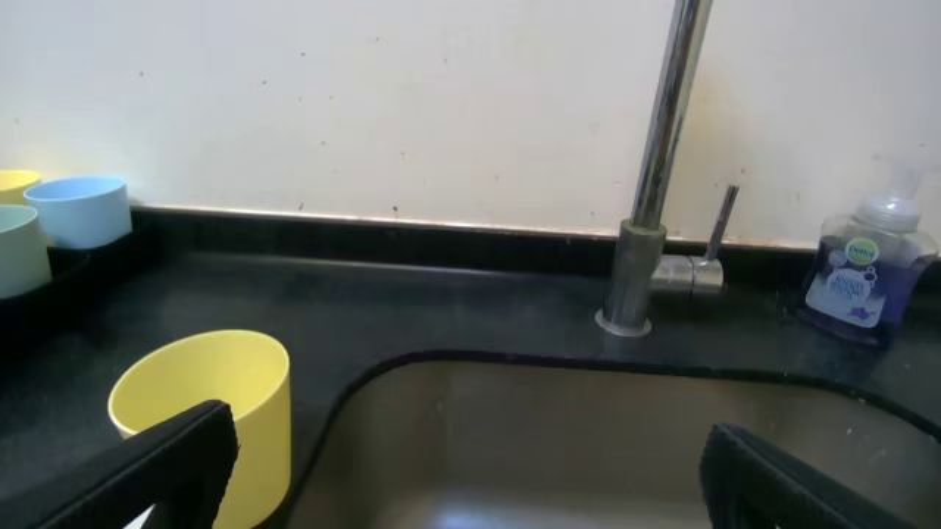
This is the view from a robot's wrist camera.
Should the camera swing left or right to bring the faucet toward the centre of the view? right
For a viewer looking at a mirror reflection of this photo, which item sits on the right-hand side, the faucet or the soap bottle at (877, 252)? the faucet
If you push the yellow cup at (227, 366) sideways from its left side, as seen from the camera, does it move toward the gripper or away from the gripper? toward the gripper
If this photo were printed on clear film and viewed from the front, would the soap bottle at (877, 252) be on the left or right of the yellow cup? right
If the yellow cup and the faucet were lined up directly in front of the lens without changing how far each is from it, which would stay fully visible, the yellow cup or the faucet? the yellow cup
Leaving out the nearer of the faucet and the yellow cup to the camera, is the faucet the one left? yes
